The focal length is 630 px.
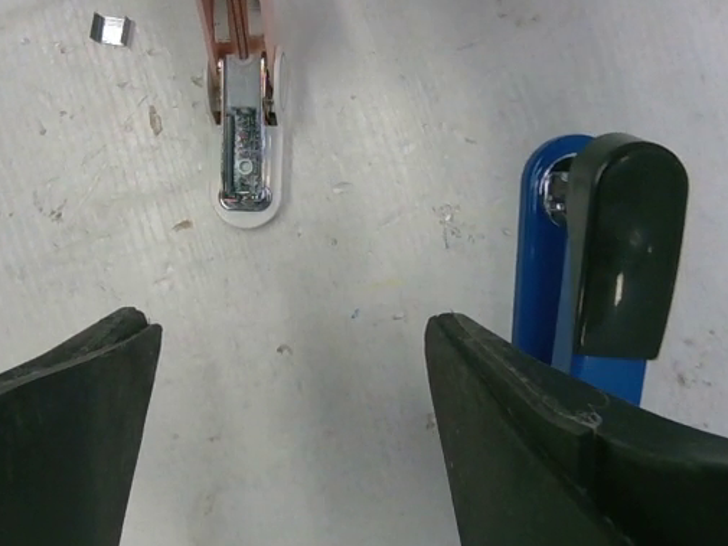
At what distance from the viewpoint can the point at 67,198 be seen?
236mm

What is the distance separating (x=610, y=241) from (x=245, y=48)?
0.129 meters

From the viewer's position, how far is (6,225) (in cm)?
23.6

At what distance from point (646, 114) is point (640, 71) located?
16 millimetres

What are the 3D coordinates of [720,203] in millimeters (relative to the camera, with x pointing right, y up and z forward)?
(132, 26, 245)

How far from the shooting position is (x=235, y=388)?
24.4 cm

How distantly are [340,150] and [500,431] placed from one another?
6.24 inches

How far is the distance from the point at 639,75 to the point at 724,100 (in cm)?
3.2

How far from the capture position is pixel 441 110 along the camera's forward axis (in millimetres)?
238

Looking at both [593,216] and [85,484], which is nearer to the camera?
[85,484]

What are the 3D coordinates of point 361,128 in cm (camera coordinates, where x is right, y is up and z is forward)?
(-0.2, 5.5, 23.8)

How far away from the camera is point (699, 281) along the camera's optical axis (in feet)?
0.810

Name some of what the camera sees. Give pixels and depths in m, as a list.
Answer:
- stapler (601, 244): 0.185 m
- loose staple fragment (111, 30): 0.231 m

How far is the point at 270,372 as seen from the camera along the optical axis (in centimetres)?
24.4

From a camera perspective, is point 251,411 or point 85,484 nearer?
point 85,484

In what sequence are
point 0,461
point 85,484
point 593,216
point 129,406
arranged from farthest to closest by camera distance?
point 593,216 > point 129,406 > point 85,484 > point 0,461

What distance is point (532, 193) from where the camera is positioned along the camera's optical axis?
9.32 inches

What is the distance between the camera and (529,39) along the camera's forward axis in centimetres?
23.7
